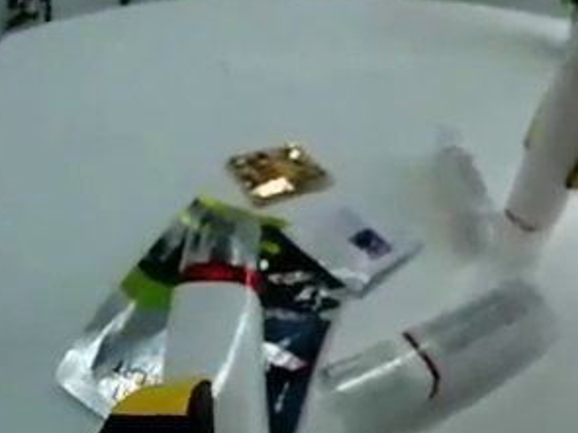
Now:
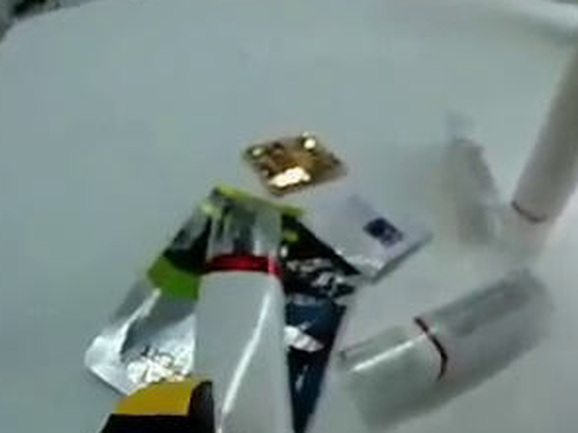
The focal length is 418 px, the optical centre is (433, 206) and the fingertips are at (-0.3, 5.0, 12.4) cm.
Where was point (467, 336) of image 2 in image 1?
[460, 351]
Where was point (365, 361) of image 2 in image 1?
[351, 379]
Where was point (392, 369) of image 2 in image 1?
[381, 387]
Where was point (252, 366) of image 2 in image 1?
[227, 385]
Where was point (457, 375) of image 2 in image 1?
[450, 393]
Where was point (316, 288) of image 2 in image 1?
[299, 303]
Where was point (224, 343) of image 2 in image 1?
[197, 360]
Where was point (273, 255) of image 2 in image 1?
[251, 266]
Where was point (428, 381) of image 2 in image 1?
[419, 399]
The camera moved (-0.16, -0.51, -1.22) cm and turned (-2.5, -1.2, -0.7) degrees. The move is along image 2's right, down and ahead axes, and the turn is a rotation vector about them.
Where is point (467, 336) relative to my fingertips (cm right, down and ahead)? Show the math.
Same point in image 1: (460, 351)
Lens distortion: small
With the camera's turn undone = (460, 351) rotated by (2.5, 1.2, 0.7) degrees = (467, 331)
Parallax in y = 331 - 336 = -5 px, too small to triangulate
Depth ~ 18.7 cm
Right of the camera ~ 1.6 cm
Down from the camera ~ 6.0 cm
Offset = (right, down, depth) - fingertips = (1.6, 6.0, 18.7) - (-0.3, 5.0, 12.4) = (1.9, 1.0, 6.3) cm
Between the fingers? no
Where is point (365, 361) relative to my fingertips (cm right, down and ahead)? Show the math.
Same point in image 1: (351, 379)
Lens distortion: too large to triangulate
Depth ~ 17.1 cm
Right of the camera ~ -2.9 cm
Down from the camera ~ 6.7 cm
Offset = (right, down, depth) - fingertips = (-2.9, 6.7, 17.1) - (-0.3, 5.0, 12.4) = (-2.6, 1.7, 4.7) cm
Between the fingers? no
